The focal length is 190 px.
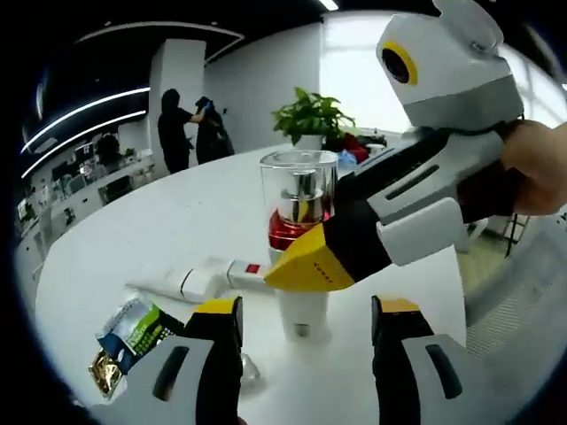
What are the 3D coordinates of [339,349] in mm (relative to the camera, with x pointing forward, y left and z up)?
(147, -37, -128)

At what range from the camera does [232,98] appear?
2.411 meters

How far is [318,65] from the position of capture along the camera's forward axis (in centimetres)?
170.9

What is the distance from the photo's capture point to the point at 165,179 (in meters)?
0.758

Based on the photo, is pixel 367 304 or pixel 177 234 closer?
pixel 367 304

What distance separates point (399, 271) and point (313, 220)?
208 millimetres

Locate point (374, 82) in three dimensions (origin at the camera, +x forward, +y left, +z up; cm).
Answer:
(156.2, -80.5, 149.6)

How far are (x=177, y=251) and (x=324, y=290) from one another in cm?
30.2

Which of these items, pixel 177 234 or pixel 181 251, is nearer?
pixel 181 251

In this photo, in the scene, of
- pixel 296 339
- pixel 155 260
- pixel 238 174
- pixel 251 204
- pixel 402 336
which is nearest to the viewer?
pixel 402 336

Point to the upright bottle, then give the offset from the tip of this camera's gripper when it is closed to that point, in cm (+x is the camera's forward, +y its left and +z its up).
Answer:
(303, 312), offset (0.6, -0.4, -2.2)

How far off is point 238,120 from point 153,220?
107.03 inches

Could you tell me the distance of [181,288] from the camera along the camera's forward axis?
0.575 ft

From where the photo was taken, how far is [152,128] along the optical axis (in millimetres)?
1819

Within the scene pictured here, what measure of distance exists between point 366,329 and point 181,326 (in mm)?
206

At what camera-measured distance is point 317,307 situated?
0.425 ft

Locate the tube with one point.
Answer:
(208, 279)

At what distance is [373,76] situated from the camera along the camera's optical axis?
60.14 inches

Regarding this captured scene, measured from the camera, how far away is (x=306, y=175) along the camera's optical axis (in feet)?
0.287
